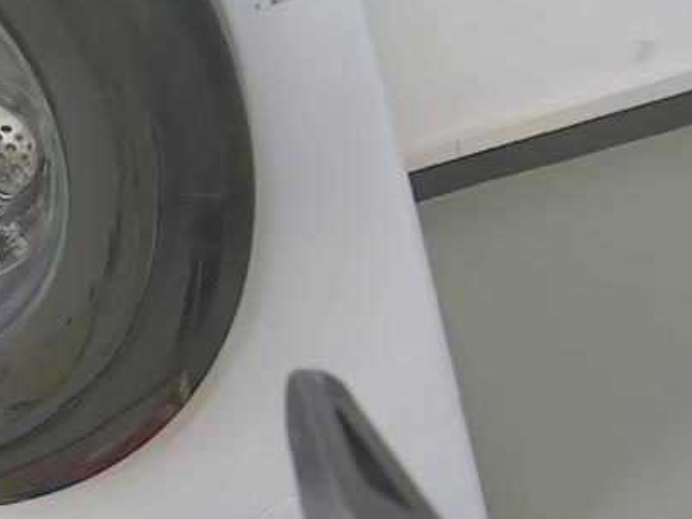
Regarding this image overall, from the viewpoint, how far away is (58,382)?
0.468 m

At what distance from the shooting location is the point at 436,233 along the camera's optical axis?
42.75 inches

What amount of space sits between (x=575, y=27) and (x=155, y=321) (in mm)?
760

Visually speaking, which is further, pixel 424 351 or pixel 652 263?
pixel 652 263

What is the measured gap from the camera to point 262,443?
1.831 feet

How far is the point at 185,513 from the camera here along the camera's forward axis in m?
0.589

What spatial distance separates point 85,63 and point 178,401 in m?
0.195

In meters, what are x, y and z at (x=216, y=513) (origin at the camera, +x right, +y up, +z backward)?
(-0.091, -0.183, -0.591)

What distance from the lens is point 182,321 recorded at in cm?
44.1

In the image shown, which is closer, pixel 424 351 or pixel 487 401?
pixel 424 351

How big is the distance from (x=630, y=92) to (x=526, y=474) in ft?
1.740

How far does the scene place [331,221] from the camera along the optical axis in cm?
46.8

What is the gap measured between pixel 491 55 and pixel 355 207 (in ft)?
2.131

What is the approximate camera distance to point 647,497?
0.715 meters

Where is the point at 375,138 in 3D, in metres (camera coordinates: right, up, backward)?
(0.012, 0.060, -0.445)

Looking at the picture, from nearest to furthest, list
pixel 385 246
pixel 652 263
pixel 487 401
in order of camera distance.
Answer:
pixel 385 246
pixel 487 401
pixel 652 263

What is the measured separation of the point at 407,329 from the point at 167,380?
5.71 inches

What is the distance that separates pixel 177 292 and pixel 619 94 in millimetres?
797

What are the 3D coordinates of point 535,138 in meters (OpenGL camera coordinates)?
(0.214, 0.142, -1.122)

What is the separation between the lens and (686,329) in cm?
85.8

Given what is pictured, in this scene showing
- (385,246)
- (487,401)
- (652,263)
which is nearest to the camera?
(385,246)

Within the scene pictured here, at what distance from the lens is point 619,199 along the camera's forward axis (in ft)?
3.449
